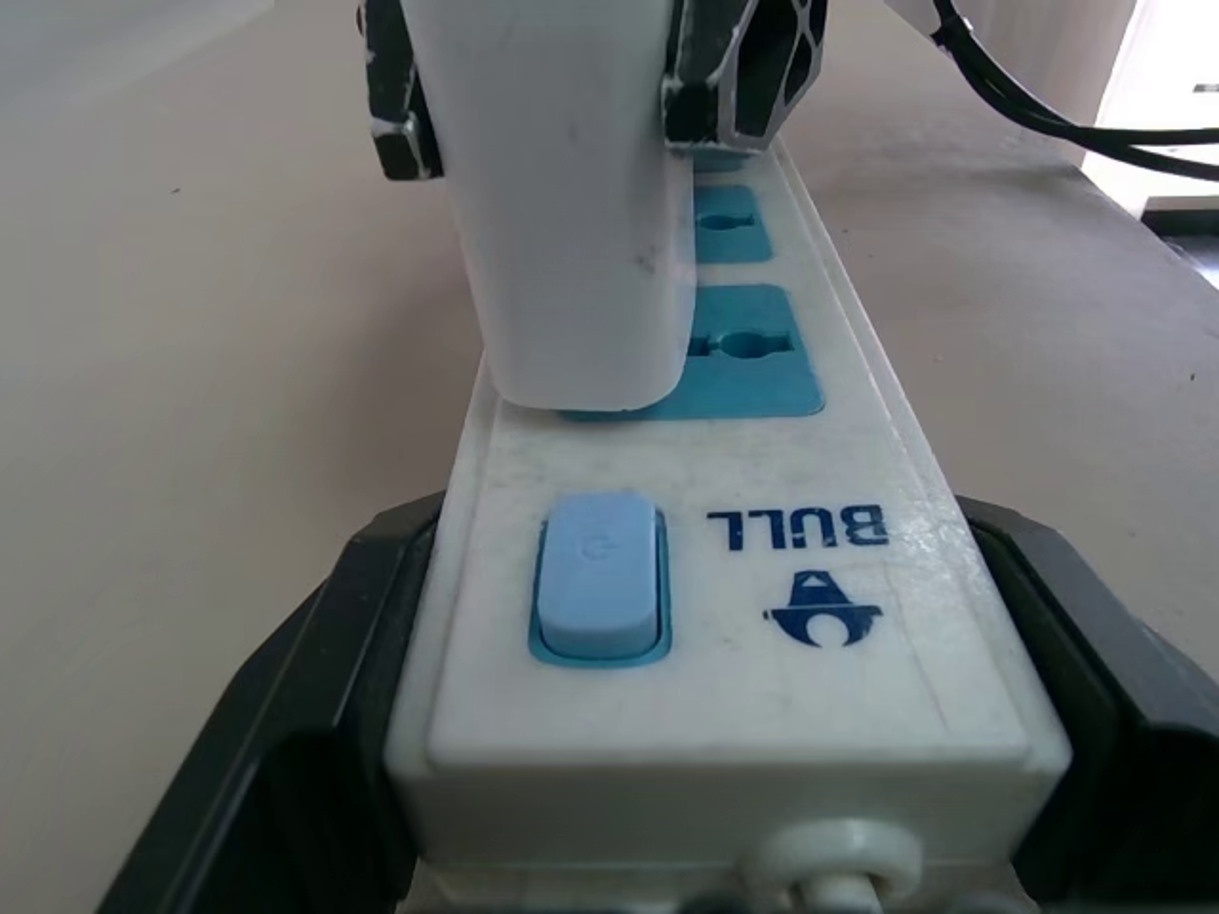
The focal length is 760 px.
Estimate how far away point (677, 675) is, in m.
0.06
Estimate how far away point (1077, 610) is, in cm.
6.5
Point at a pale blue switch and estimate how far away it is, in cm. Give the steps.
Location: (599, 591)
Opposite edges: (538, 576), (656, 576)
Size in the image = 656 - 538 = 118 px
Physical size ~ 1.1 cm
Distance from the camera = focal length * physical size / size in the image = 760 * 1.1 / 118 = 7.1 cm
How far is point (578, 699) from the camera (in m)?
0.06
